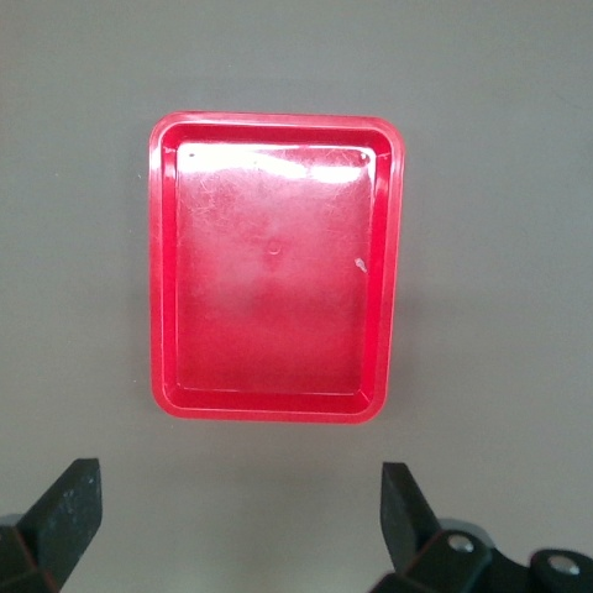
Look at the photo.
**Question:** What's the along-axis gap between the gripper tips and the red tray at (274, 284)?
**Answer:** 385 mm

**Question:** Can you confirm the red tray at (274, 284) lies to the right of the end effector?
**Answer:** yes

